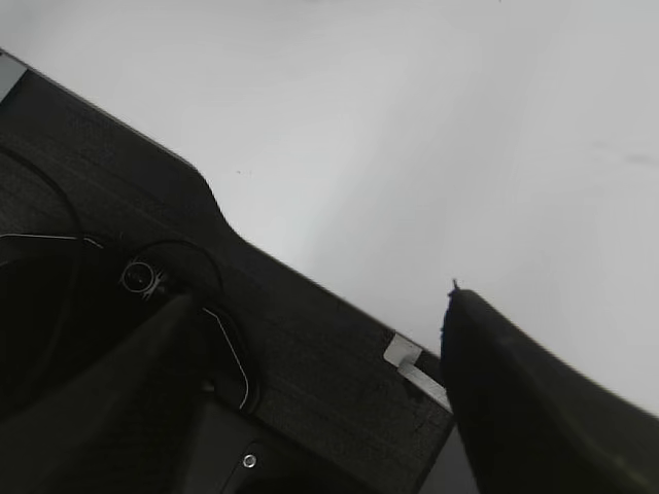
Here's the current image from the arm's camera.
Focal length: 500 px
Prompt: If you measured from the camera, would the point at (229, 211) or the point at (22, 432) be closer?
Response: the point at (22, 432)

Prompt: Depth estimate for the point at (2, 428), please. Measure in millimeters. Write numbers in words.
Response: seventy millimetres

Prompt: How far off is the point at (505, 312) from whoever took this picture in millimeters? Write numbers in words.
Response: three hundred nine millimetres

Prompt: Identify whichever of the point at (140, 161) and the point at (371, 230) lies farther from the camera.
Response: the point at (140, 161)

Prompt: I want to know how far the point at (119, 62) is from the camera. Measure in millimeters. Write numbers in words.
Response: three hundred twenty-eight millimetres

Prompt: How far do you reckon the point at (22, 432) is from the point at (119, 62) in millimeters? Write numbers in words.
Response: three hundred seven millimetres

